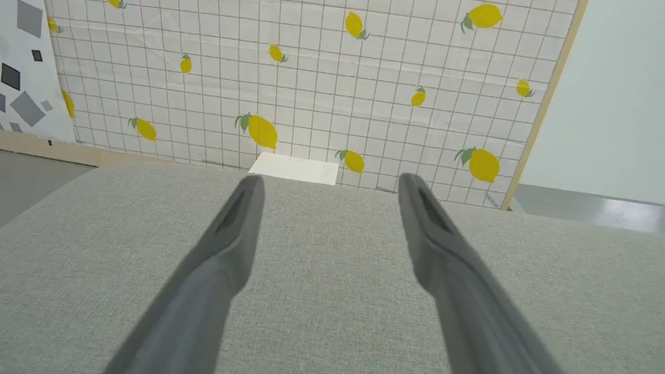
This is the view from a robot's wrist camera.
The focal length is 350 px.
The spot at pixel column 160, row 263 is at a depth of 0.29 metres.
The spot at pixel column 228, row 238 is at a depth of 0.08 metres.
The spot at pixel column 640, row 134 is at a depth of 1.03 metres.
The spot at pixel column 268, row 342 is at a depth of 0.24 metres.
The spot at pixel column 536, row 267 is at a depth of 0.34 metres.
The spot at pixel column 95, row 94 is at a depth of 0.93 metres.
